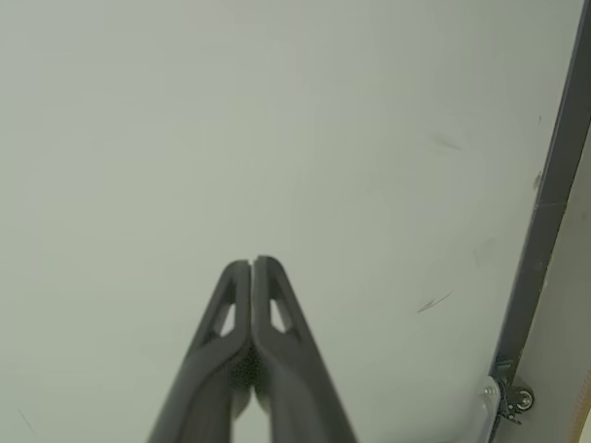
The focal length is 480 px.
**Question:** Give me the range from the camera to the point at (258, 165).
**Answer:** 0.564 m.

**Question:** Straight-line distance, the point at (62, 31) to the point at (541, 197)?
**Answer:** 0.596 m.

**Question:** Quick one: the point at (541, 197) nearer the lens than the point at (62, 31)?
**Answer:** Nope.

**Question:** Please report the distance between the lens and the point at (523, 214).
**Answer:** 0.673 m.

**Question:** need distance the point at (258, 165) to the point at (151, 330)
**Answer:** 0.281 m.

